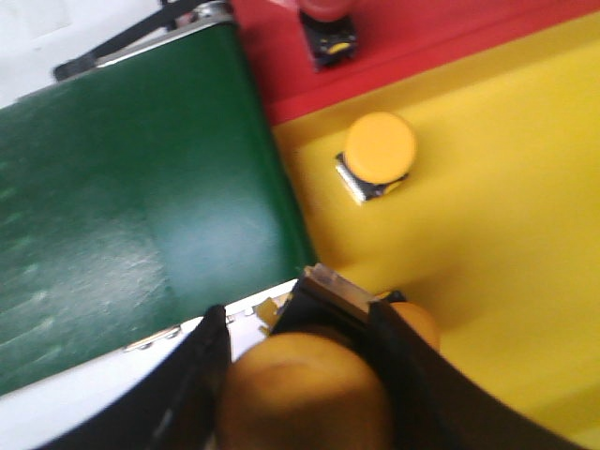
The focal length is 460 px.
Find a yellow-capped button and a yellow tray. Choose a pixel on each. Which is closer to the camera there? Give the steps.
Yellow-capped button: pixel (380, 150), depth: about 24.2 cm
Yellow tray: pixel (486, 236), depth: about 31.2 cm
Comparison: 24.2 < 31.2
Closer: yellow-capped button
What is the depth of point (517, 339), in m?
0.304
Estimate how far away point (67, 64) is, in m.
0.284
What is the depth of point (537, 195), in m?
0.313
